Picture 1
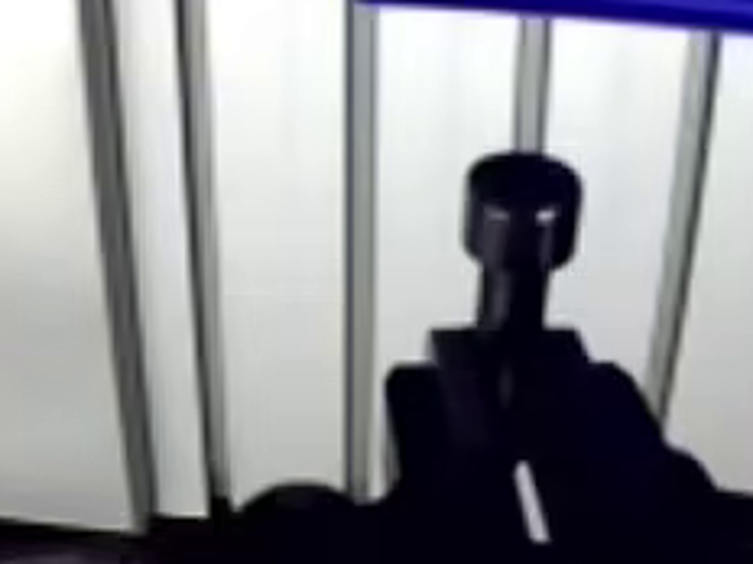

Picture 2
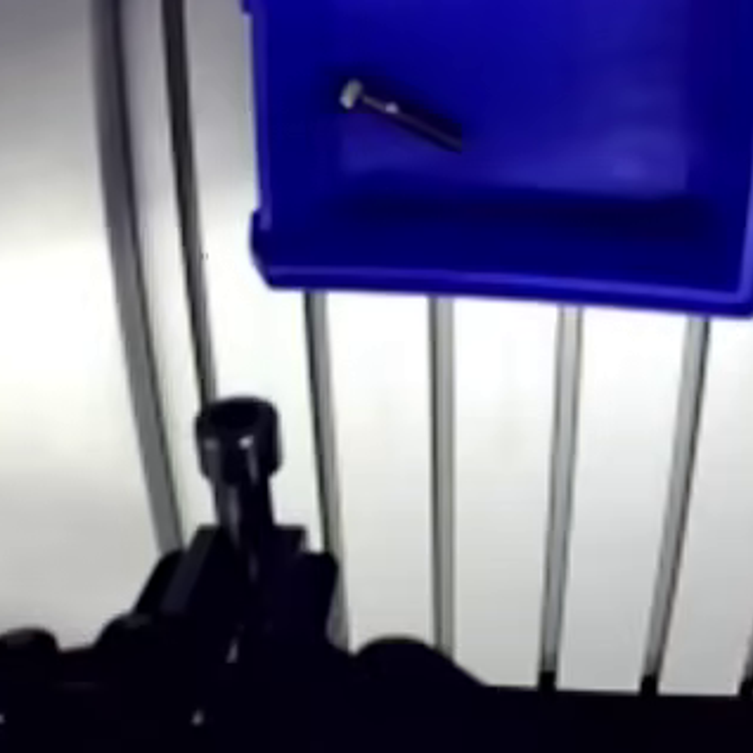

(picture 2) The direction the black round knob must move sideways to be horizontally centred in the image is right.
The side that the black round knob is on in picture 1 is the right.
